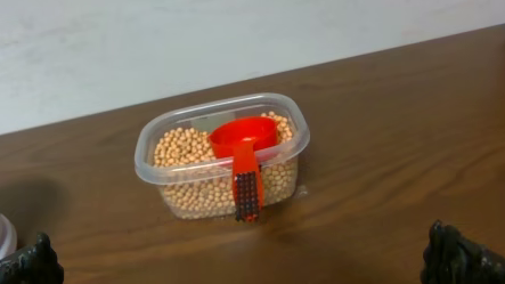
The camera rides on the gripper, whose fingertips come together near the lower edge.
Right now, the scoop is 10.6 inches from the gripper tips.
